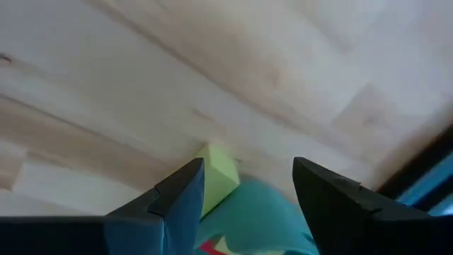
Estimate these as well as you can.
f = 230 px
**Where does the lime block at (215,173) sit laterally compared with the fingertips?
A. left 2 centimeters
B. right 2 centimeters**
A. left 2 centimeters

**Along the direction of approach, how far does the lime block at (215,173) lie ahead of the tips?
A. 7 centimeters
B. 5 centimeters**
B. 5 centimeters

